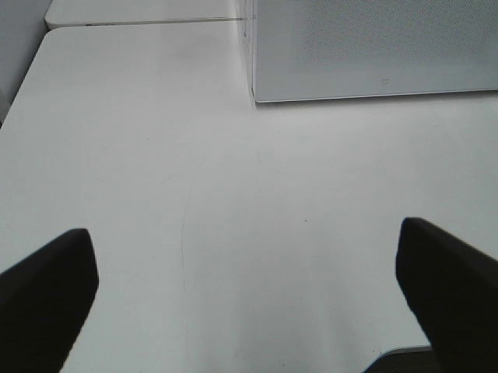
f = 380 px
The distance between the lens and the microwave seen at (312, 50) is 489 mm.
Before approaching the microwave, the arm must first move 88 mm right and 41 mm up.
